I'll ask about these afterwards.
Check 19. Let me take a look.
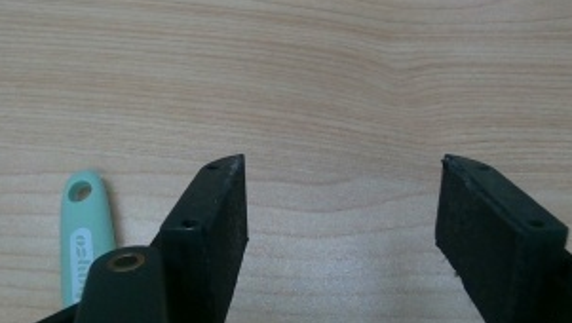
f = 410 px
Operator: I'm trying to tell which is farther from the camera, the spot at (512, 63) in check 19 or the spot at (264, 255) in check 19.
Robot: the spot at (512, 63) in check 19
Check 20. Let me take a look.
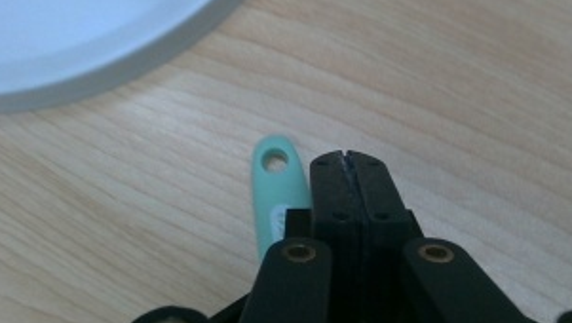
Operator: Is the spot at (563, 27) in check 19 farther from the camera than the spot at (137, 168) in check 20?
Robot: yes
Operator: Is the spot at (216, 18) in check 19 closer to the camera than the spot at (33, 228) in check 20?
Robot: no
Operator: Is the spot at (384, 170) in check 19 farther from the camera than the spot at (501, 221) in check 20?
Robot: yes
